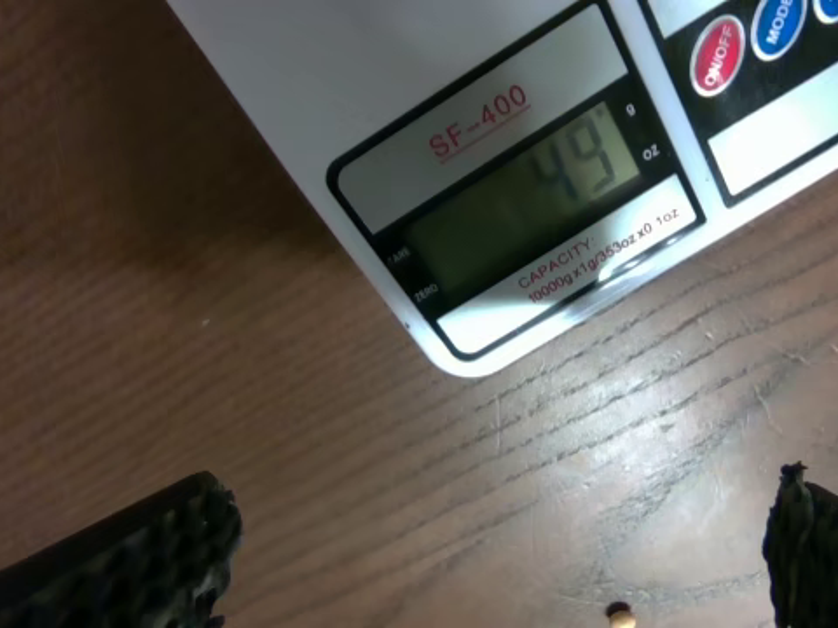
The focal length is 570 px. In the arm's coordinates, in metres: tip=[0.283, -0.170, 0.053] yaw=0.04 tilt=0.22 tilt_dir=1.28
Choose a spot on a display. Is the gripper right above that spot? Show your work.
Display: at (500, 220)
Where the gripper would land: (485, 377)
Offset right in the image: about 0.003 m
Offset up in the image: about 0.045 m
Image right, in the arm's axes = (cos(yaw), sin(yaw)) = (cos(0.04), sin(0.04)) = (0.999, 0.040)
Image up, in the arm's axes = (-sin(yaw), cos(yaw)) = (-0.040, 0.999)
Move = offset right * image right + offset up * image up = 0.003 * (0.999, 0.040) + 0.045 * (-0.040, 0.999) = (0.001, 0.045) m
Target = tip + move = (0.283, -0.170) + (0.001, 0.045) = (0.284, -0.125) m
Distance to move = sqrt(0.001^2 + 0.045^2) = 0.045 m
Lined up (within 0.02 m)? 0.045 >= 0.02, so no
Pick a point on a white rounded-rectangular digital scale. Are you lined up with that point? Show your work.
White rounded-rectangular digital scale: at (528, 145)
Where the gripper would land: (485, 377)
Offset right in the image: about 0.008 m
Offset up in the image: about 0.061 m
Image right, in the arm's axes = (cos(yaw), sin(yaw)) = (cos(0.04), sin(0.04)) = (0.999, 0.040)
Image up, in the arm's axes = (-sin(yaw), cos(yaw)) = (-0.040, 0.999)
Move = offset right * image right + offset up * image up = 0.008 * (0.999, 0.040) + 0.061 * (-0.040, 0.999) = (0.006, 0.061) m
Target = tip + move = (0.283, -0.170) + (0.006, 0.061) = (0.289, -0.109) m
Distance to move = sqrt(0.006^2 + 0.061^2) = 0.061 m
Lined up (within 0.02 m)? 0.061 >= 0.02, so no
